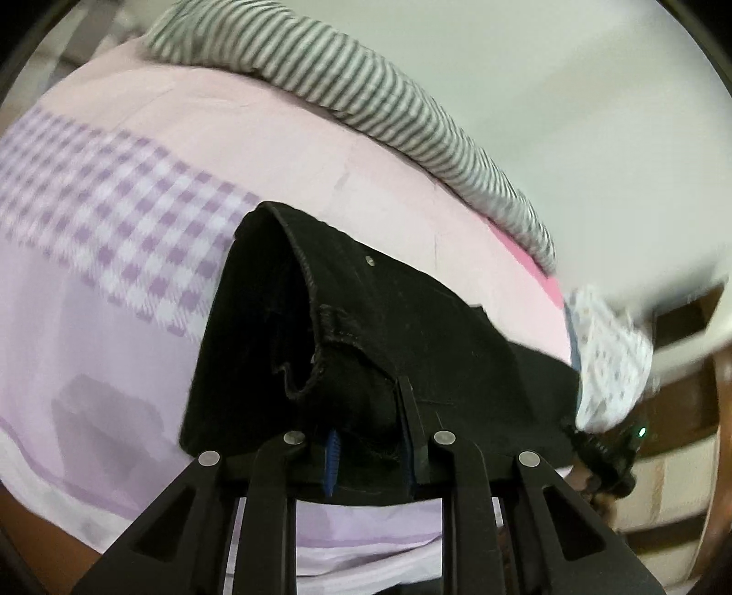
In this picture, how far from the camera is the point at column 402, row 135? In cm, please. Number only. 32.6
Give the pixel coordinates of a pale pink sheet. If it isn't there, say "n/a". column 284, row 151
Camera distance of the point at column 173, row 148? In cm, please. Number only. 16.7
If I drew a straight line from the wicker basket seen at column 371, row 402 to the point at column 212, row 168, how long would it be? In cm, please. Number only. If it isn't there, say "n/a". n/a
